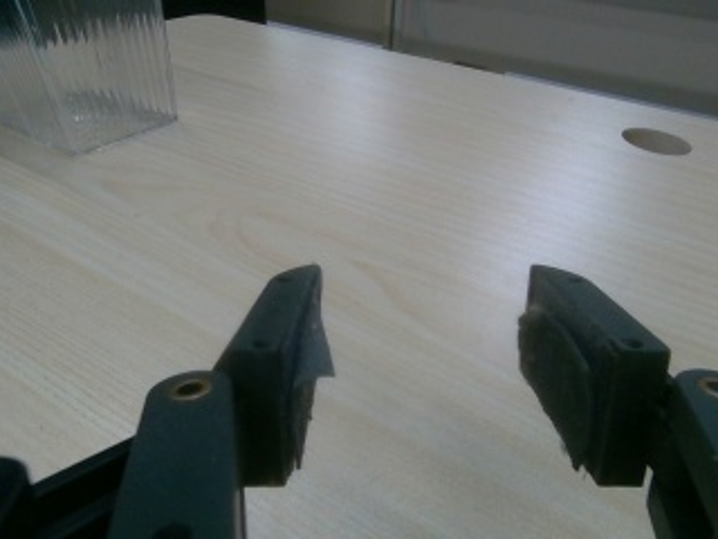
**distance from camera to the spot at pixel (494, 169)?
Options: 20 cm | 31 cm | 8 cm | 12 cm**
31 cm

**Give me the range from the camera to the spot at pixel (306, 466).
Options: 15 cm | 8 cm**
15 cm

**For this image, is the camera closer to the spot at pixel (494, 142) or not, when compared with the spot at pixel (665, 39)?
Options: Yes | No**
Yes

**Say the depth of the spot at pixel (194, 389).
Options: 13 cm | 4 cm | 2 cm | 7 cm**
7 cm

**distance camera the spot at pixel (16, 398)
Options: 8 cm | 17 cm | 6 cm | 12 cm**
17 cm

